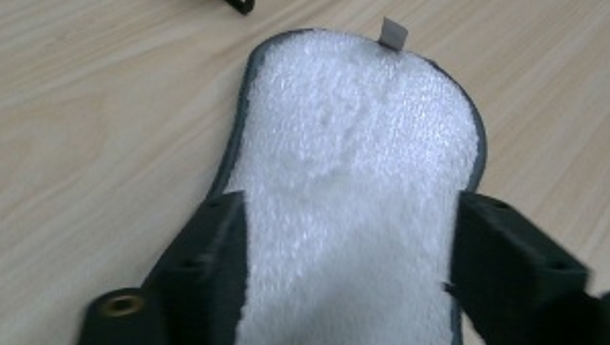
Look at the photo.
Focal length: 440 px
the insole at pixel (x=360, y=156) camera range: 16cm
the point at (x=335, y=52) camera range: 18cm
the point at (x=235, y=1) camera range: 20cm
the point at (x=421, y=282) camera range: 14cm
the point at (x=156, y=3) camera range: 19cm
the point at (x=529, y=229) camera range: 8cm
